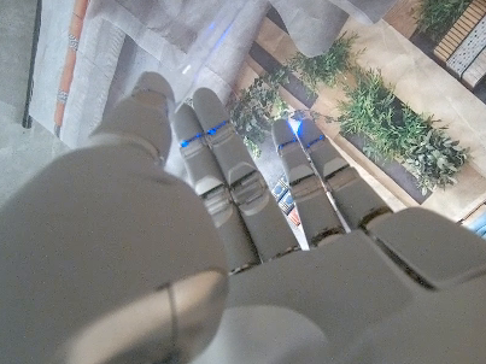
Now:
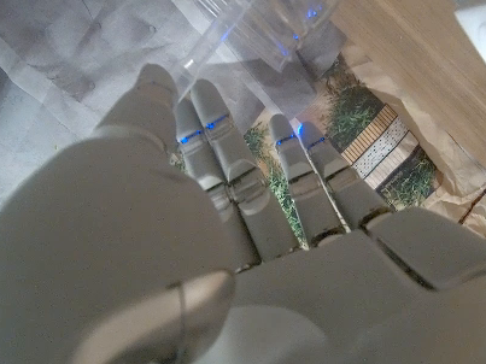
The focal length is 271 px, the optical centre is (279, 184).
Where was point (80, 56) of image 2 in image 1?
[184, 12]
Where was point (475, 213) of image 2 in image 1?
out of view
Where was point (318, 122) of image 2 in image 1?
[408, 17]
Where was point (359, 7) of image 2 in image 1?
out of view
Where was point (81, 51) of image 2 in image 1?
[185, 7]
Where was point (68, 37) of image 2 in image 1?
out of view
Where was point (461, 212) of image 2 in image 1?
out of view
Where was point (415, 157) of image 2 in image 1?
out of view
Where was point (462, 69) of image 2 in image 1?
out of view
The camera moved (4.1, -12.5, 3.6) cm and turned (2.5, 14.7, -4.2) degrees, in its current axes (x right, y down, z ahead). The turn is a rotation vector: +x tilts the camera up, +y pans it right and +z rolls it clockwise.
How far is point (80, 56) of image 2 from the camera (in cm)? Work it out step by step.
In image 1: (184, 12)
Lens distortion: small, but non-square pixels can throw off triangulation
Depth: about 50.6 cm
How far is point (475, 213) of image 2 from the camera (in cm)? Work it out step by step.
In image 1: out of view, so can't triangulate
Depth: about 49.2 cm
